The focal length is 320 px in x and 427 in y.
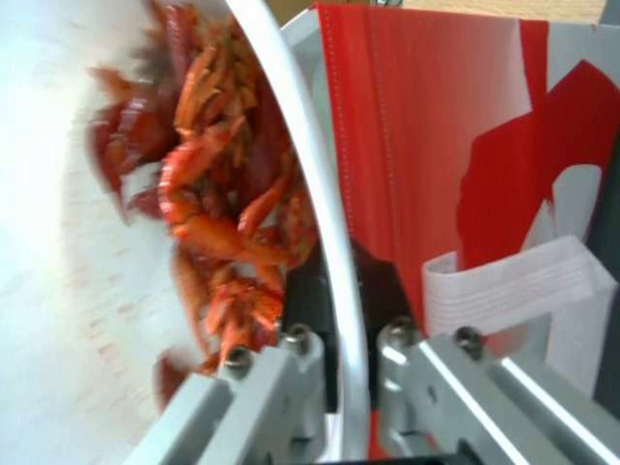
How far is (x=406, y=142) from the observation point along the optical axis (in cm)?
18.3

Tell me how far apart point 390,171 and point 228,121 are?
0.293 ft

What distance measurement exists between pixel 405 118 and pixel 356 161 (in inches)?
1.61

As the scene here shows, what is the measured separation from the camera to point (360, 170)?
16.7 cm

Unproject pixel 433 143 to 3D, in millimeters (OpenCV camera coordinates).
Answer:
(77, -41, 194)

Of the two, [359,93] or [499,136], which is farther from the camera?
[499,136]

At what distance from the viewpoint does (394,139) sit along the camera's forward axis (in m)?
0.18

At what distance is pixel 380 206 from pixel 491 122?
0.331 ft

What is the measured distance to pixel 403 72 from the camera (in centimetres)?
17.7

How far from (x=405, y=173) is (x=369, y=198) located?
0.03 meters

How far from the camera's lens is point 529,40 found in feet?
0.68

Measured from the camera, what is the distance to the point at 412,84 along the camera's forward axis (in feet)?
0.60

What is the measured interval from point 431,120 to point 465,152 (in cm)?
3.3

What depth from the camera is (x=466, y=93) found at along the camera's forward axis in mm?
201

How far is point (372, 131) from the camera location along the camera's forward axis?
16.9 cm

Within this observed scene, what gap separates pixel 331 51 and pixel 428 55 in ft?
0.22

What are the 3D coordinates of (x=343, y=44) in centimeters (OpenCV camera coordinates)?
(1.7, -7.1, 15.8)

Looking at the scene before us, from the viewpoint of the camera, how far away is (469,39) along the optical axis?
194 millimetres

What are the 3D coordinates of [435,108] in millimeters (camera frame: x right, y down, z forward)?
(77, -57, 192)
